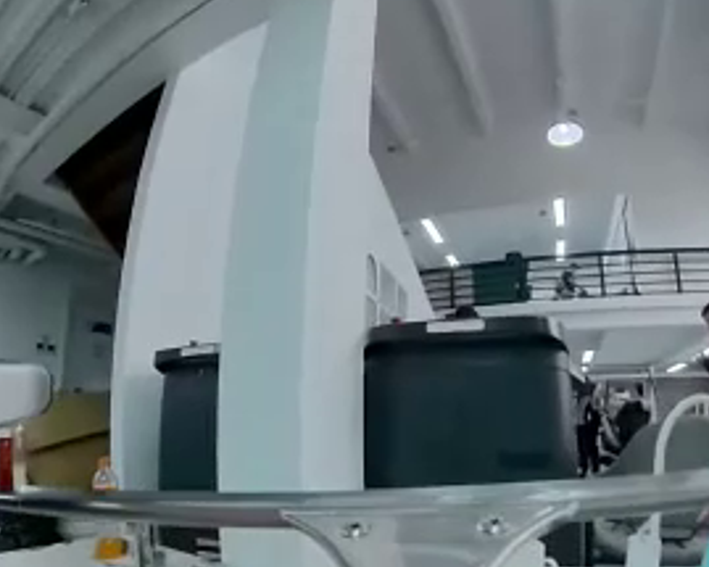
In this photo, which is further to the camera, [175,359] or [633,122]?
[633,122]

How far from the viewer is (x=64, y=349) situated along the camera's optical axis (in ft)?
11.530

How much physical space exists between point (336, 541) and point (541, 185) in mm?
6176

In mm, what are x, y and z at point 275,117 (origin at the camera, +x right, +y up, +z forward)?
(-179, 376, 928)

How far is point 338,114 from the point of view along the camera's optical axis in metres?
0.952

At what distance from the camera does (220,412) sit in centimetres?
74.7

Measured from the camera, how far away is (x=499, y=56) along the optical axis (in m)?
4.796

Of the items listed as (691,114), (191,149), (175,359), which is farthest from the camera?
(691,114)

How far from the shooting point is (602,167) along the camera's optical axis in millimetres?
5132

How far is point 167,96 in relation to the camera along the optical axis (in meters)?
1.748

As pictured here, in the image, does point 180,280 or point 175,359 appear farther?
point 180,280

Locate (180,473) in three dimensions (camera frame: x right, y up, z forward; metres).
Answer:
(-0.554, -0.544, 1.097)

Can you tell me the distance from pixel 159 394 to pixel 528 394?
126.8cm

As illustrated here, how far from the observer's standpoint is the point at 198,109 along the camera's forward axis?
1.832 meters

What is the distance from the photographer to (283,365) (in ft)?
2.313

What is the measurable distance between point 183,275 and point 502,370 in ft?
4.265

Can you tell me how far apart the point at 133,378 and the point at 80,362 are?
2992 millimetres
